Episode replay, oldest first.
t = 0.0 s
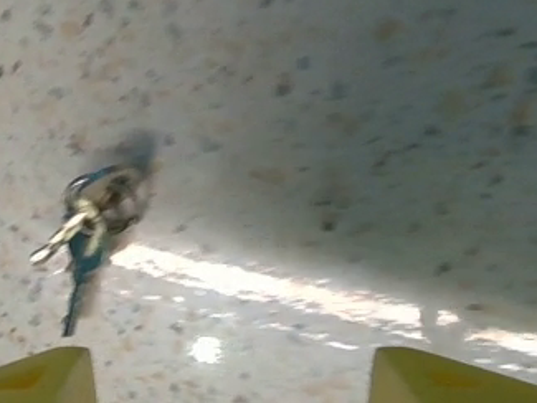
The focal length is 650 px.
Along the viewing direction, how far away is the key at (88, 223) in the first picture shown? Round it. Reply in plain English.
It's 13 cm away.
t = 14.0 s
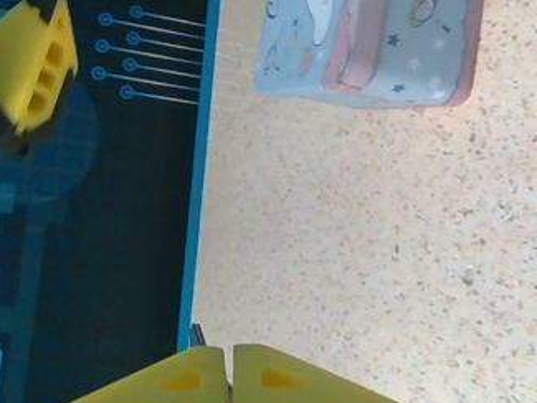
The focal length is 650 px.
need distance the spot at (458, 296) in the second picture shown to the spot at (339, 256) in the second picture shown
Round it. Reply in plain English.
Approximately 12 cm.
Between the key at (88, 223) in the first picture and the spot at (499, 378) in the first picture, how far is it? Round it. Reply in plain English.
About 9 cm.
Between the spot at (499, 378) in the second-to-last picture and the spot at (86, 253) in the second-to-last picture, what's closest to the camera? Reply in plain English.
The closer one is the spot at (499, 378) in the second-to-last picture.
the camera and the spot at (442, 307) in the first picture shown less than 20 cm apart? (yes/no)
Yes
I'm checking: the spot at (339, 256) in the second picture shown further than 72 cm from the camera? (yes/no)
No
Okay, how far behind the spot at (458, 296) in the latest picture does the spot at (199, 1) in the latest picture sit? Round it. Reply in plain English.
The gap is 52 cm.
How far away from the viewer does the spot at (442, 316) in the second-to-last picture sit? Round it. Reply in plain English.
12 cm from the camera.
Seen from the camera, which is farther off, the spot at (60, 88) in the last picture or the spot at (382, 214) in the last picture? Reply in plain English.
Probably the spot at (382, 214) in the last picture.
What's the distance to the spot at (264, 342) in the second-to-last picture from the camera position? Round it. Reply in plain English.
Somewhere near 13 cm.
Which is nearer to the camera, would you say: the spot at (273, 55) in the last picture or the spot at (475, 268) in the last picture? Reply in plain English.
It looks like the spot at (475, 268) in the last picture is nearer.
